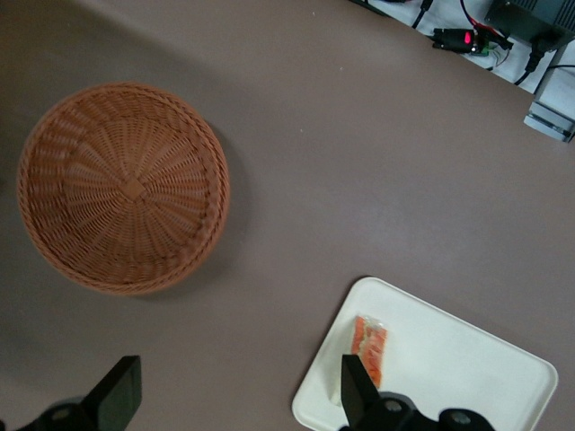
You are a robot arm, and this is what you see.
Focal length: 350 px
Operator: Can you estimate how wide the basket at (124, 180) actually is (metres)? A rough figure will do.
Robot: ~0.29 metres
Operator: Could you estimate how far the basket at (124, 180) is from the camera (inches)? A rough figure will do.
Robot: ~20 inches
